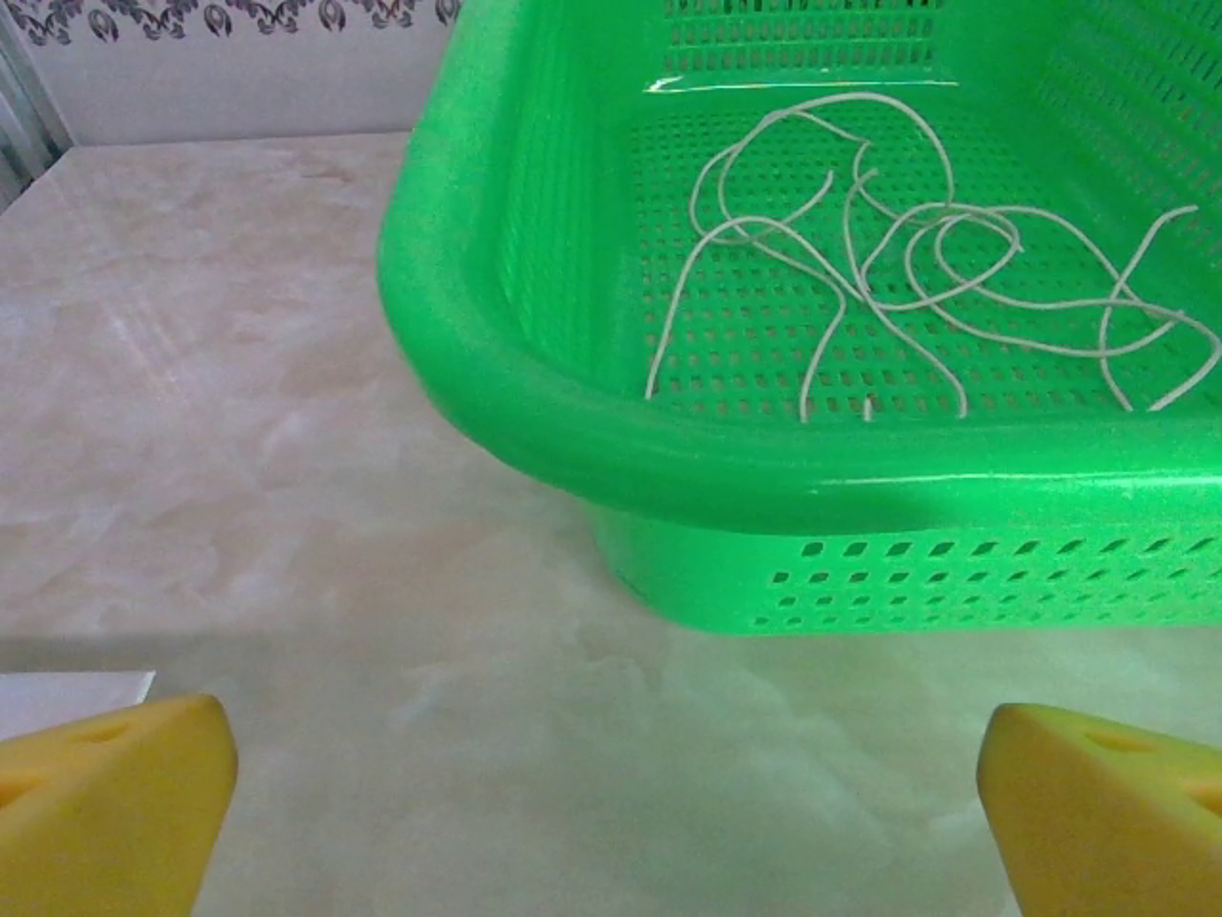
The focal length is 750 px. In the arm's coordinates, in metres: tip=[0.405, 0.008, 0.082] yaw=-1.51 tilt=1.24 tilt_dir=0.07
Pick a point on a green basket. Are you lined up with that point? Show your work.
Green basket: at (1054, 507)
Going straight down, the gripper lands at: (606, 900)
Gap right in the picture: about 0.053 m
Gap up in the picture: about 0.017 m
Picture right, in the arm's axes = (cos(yaw), sin(yaw)) = (cos(-1.51), sin(-1.51)) = (0.061, -0.998)
Picture up, in the arm's axes = (-sin(yaw), cos(yaw)) = (0.998, 0.061)
Move = gap right * picture right + gap up * picture up = 0.053 * (0.061, -0.998) + 0.017 * (0.998, 0.061) = (0.020, -0.052) m
Goal = tip + move = (0.405, 0.008) + (0.020, -0.052) = (0.425, -0.044) m
Distance to move = sqrt(0.020^2 + (-0.052)^2) = 0.056 m
Lined up (within 0.02 m)? 0.056 >= 0.02, so no
